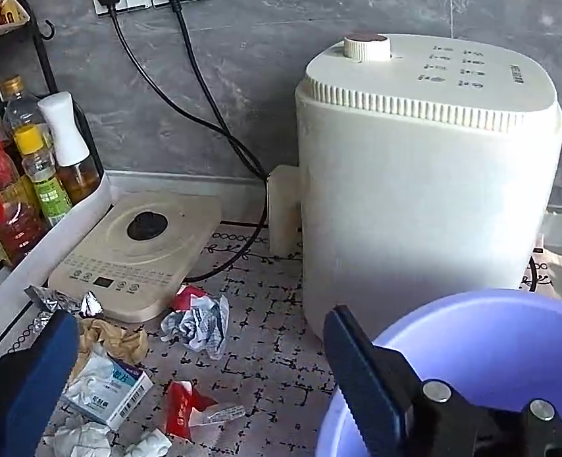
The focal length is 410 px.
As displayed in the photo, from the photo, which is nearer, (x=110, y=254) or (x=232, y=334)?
(x=232, y=334)

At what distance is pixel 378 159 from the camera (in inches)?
9.38

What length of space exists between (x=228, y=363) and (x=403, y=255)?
0.21 metres

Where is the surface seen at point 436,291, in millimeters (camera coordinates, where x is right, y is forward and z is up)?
(113, 274, -45)

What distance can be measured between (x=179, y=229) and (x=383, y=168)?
339mm

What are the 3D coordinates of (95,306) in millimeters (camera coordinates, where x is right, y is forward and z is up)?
(-190, 385, -84)

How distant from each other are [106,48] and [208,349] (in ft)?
1.35

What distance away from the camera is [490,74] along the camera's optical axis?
24.8 centimetres

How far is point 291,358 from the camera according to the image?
382 mm

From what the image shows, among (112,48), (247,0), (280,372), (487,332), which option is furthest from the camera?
(112,48)

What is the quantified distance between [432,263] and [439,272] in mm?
10

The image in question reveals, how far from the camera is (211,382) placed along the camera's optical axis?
36.3 centimetres

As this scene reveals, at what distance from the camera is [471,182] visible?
22.1cm

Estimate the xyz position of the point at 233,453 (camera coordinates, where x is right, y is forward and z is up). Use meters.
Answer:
(-0.032, 0.304, -0.191)

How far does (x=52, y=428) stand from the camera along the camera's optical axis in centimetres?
31.3

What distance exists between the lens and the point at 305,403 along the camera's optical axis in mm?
342

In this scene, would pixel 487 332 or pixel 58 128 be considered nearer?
pixel 487 332

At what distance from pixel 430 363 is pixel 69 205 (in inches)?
20.68

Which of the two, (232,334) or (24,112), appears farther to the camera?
(24,112)

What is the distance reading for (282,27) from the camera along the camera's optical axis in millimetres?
414

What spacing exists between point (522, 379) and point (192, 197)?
1.560 feet

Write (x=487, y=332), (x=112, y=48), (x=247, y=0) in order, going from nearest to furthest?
(x=487, y=332)
(x=247, y=0)
(x=112, y=48)

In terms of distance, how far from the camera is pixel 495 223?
233 mm
